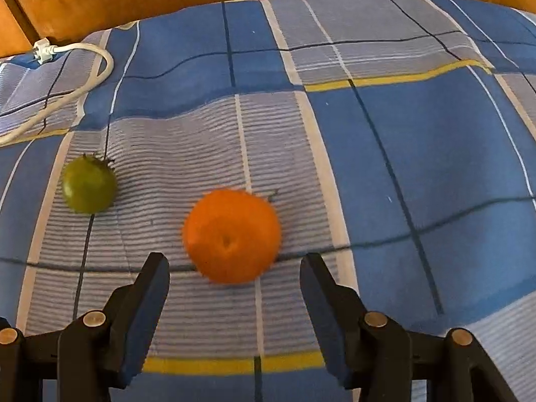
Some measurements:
After a left-right flip of the image, is the green tomato near x=88, y=186 to the left or right of the orange near x=232, y=235?
=> Right.
A pointer held at the green tomato near x=88, y=186 should indicate the orange near x=232, y=235. Which way in the image does it aim horizontally, left or right?
=> Right.
